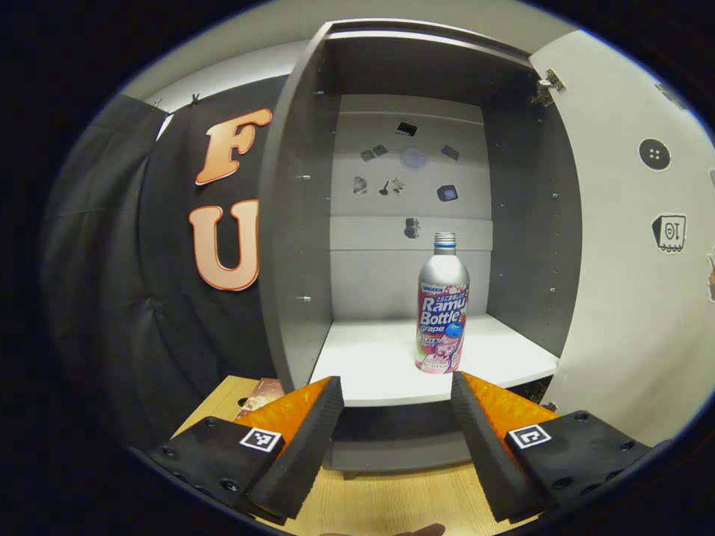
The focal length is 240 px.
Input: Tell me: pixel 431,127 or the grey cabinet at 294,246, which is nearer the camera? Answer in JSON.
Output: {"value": "grey cabinet at 294,246"}
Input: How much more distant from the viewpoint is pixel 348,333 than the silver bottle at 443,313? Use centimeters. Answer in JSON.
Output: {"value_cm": 18.8}
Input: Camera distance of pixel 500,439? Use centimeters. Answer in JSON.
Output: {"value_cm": 5.9}
